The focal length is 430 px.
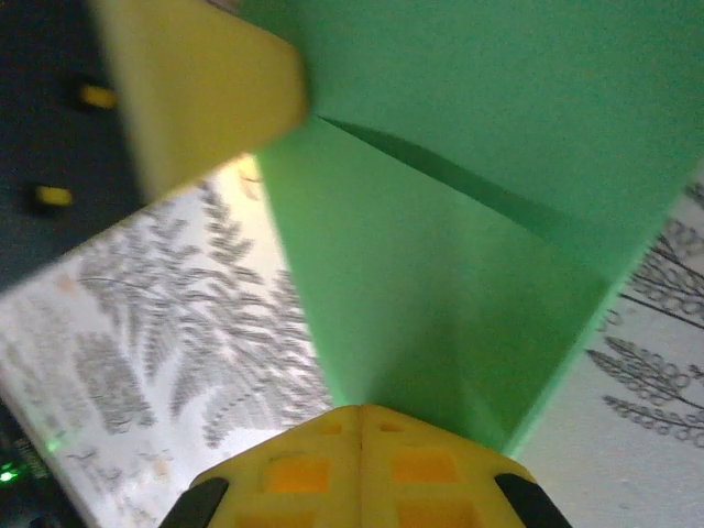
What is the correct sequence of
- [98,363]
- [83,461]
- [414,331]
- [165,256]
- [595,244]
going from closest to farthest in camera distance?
[595,244] → [414,331] → [165,256] → [98,363] → [83,461]

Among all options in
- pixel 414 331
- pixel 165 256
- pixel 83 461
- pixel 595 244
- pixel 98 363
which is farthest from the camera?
pixel 83 461

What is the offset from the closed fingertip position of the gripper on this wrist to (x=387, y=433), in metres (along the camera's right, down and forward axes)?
(0.005, -0.005, -0.017)

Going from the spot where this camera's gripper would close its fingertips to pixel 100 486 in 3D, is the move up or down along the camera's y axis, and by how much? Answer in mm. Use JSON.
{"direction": "down", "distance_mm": 88}

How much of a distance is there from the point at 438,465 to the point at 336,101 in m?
0.071

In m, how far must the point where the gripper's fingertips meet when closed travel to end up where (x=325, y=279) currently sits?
0.033

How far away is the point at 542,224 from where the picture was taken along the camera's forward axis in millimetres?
68

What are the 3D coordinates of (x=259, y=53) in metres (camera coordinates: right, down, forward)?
(-0.018, -0.039, 0.078)

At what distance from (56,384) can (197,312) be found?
0.173 m

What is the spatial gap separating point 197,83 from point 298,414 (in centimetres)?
8.5

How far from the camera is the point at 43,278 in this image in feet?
0.724

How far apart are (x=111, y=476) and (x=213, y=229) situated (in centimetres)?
17.9

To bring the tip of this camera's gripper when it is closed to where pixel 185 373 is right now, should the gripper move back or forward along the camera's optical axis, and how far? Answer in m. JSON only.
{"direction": "forward", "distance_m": 0.057}

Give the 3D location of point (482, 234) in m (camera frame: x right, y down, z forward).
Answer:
(0.022, -0.005, 0.074)

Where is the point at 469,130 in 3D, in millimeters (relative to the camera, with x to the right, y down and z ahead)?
(19, -23, 73)

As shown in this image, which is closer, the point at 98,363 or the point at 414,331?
the point at 414,331

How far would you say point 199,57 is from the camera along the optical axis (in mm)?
69

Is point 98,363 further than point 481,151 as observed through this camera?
Yes

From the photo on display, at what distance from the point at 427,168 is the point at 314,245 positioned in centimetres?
3.3

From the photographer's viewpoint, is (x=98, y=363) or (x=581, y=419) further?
(x=98, y=363)

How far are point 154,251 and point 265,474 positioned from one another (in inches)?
4.07

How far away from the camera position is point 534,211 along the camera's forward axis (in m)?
0.069

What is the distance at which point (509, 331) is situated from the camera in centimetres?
7.4

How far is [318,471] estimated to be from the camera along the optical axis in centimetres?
7.0

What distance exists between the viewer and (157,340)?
0.516 ft

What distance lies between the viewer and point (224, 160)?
0.075 metres

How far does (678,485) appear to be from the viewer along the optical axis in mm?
65
